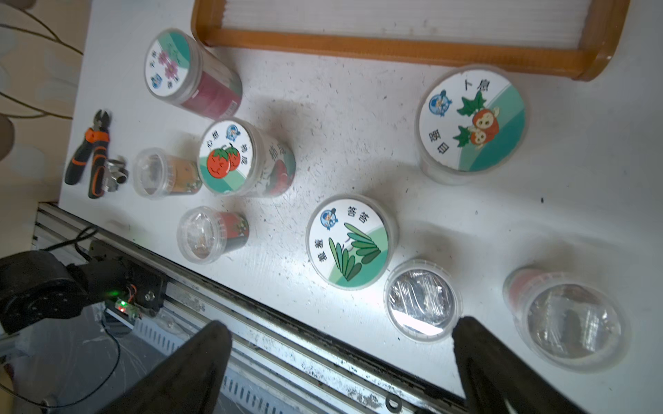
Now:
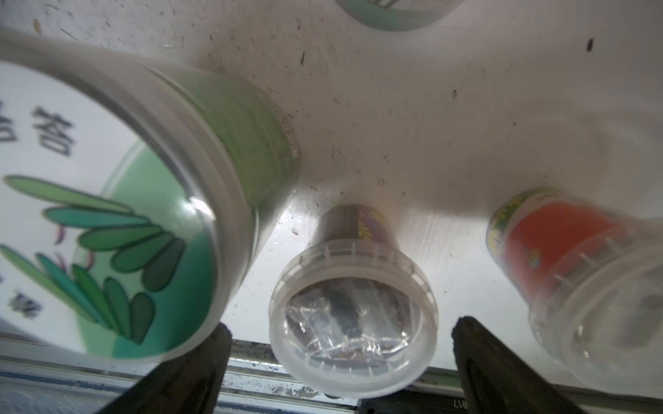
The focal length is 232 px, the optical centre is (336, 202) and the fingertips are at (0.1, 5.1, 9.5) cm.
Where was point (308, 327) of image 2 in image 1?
[401, 296]
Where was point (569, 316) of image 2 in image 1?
[524, 310]
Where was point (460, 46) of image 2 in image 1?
[479, 193]
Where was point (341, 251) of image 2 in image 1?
[420, 262]
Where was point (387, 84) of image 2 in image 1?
[444, 204]
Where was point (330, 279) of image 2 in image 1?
[414, 271]
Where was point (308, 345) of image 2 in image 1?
[398, 304]
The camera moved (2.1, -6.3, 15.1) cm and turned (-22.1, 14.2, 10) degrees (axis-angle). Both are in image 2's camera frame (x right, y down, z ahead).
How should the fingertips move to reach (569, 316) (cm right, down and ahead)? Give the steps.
Same point in image 1: (524, 310)
Lens distortion: small
Corrected for the turn = (524, 310) rotated by (22.1, -14.2, -10) degrees = (440, 184)
Disparity in y = 184 - 316 = -132 px
Pixels from centre = 184 - 202 = -18 px
Depth = (focal length * move down - pixels from centre * move ahead) / disparity = (232 * (-6.3) - (-18) * 15.1) / (-132) = (-1461.6 - (-271.8)) / (-132) = -1189.8 / (-132) = 9.0 cm
Right of the camera ≈ 9.1 cm
Down from the camera ≈ 4.2 cm
Offset = (right, down, depth) - fingertips = (9.1, 4.2, 9.0) - (0.1, 5.1, 9.5) = (9.0, -0.9, -0.5) cm
Would closing now pinch that exact spot? no
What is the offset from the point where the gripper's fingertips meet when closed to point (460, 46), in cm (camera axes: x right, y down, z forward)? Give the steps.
Same point in image 1: (479, 193)
Lens distortion: small
Corrected for the turn = (479, 193) rotated by (22.1, -14.2, -10) degrees = (408, 83)
Disparity in x = 408 - 460 = -52 px
Pixels from centre = 408 - 336 = 72 px
Depth = (focal length * move right - pixels from centre * move ahead) / disparity = (232 * 2.1 - 72 * 15.1) / (-52) = (487.2 - 1087.2) / (-52) = -600 / (-52) = 11.5 cm
Right of the camera ≈ 6.1 cm
Down from the camera ≈ -7.2 cm
Offset = (right, down, depth) - fingertips = (6.1, -7.2, 11.5) - (0.1, 5.1, 9.5) = (6.0, -12.3, 2.0) cm
Would closing now pinch that exact spot? no
